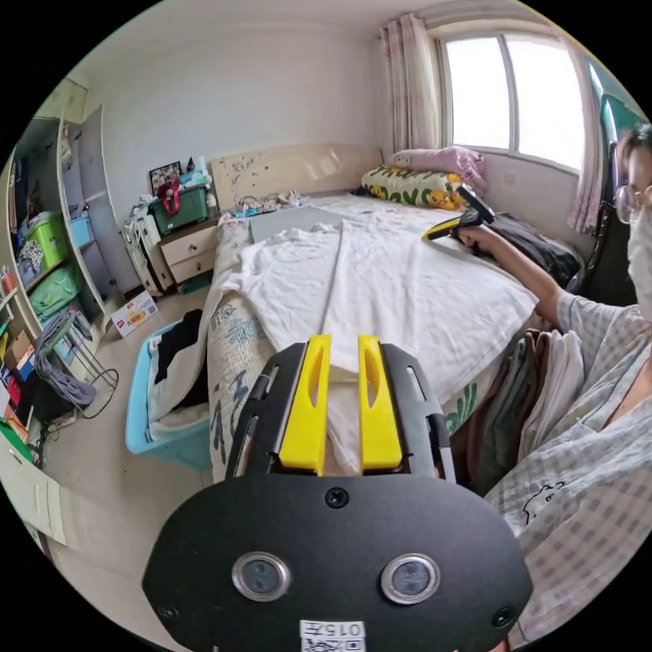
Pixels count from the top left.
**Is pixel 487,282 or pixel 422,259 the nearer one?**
pixel 487,282

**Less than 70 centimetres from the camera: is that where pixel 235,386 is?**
yes

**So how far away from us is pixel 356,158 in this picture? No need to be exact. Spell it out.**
two hundred eighty-seven centimetres

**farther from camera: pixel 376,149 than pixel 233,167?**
yes

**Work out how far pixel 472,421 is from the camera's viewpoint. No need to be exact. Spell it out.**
fifty-seven centimetres

